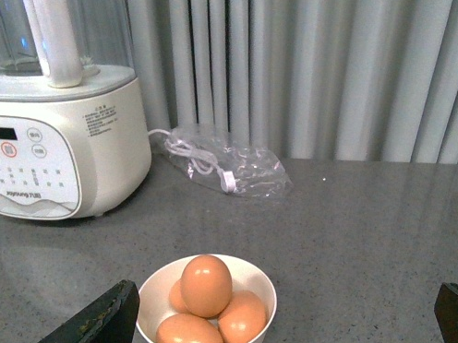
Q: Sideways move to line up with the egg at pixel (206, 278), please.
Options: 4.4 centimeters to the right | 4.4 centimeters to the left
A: 4.4 centimeters to the left
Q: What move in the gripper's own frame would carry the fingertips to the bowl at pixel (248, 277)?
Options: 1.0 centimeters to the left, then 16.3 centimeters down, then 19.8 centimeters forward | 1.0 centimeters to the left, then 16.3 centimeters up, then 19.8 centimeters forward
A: 1.0 centimeters to the left, then 16.3 centimeters down, then 19.8 centimeters forward
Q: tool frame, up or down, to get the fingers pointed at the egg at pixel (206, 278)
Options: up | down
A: down
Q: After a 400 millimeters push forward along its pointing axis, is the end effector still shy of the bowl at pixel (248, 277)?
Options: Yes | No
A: No
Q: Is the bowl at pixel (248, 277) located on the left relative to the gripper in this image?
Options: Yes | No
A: Yes
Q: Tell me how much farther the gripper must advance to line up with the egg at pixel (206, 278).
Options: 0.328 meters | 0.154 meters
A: 0.154 meters
